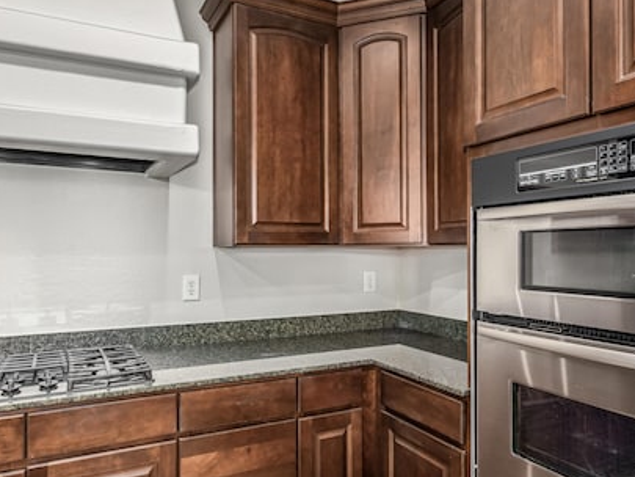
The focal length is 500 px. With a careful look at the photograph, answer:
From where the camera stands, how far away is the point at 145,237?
2.21m

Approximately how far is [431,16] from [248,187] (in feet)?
3.51

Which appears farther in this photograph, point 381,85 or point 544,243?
point 381,85

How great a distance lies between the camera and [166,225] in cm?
226

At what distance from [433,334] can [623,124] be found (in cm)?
161

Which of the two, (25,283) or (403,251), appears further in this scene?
(403,251)

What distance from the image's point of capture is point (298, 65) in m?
2.23

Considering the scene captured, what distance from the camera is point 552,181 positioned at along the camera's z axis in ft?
4.37

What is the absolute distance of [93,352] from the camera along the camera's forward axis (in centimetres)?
195

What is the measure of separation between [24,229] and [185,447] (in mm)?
1088

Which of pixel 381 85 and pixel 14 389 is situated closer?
pixel 14 389

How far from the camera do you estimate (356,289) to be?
276 cm

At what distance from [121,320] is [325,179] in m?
1.09

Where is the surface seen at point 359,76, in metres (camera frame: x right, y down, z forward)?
(0.19, -0.73, 2.32)

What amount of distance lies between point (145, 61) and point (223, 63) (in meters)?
0.58

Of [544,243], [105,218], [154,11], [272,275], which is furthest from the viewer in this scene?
[272,275]

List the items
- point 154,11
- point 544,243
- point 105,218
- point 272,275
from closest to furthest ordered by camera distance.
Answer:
1. point 544,243
2. point 154,11
3. point 105,218
4. point 272,275

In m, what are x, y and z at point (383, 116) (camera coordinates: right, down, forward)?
(0.29, -0.53, 2.28)

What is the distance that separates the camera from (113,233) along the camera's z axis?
7.03ft

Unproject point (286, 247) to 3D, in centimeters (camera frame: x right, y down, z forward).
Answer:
(-15, 4, 240)

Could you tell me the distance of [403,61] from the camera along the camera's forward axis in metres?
2.26

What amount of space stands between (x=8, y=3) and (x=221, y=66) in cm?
87

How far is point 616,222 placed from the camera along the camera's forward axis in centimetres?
118
